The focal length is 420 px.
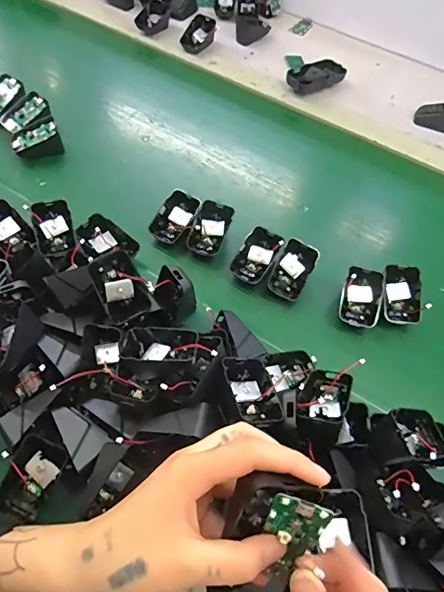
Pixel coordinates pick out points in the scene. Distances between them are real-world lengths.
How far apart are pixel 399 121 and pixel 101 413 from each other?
2.184 feet

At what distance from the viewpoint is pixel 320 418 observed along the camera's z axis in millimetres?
374

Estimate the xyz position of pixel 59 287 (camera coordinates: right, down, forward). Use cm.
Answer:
(-16.3, -0.9, 42.6)

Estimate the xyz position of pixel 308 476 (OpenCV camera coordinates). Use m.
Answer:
(0.048, 0.100, 0.235)

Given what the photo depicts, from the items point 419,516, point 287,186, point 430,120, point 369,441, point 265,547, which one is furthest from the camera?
point 430,120

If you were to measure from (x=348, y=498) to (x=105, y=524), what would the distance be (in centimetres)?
19.8

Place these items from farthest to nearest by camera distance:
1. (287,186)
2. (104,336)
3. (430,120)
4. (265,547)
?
(430,120) → (287,186) → (104,336) → (265,547)

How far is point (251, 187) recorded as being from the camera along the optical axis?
61.5cm

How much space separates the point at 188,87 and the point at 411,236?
480 millimetres

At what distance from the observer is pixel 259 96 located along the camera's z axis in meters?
0.72

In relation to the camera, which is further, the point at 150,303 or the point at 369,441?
the point at 150,303

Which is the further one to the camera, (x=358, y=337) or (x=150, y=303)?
(x=358, y=337)

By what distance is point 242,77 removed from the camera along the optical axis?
0.75m

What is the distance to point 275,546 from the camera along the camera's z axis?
23.8 cm

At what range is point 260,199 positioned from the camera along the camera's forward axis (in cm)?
60.2

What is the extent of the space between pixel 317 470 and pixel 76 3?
1.03 metres

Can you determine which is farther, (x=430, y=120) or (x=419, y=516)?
(x=430, y=120)

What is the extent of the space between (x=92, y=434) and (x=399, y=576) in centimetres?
26.9

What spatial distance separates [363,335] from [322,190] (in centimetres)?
22.9

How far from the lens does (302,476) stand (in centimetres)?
23.5

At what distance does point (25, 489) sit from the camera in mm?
380

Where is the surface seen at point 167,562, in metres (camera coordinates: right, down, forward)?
(-0.029, 0.140, 0.224)

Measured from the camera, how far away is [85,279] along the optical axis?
1.409ft
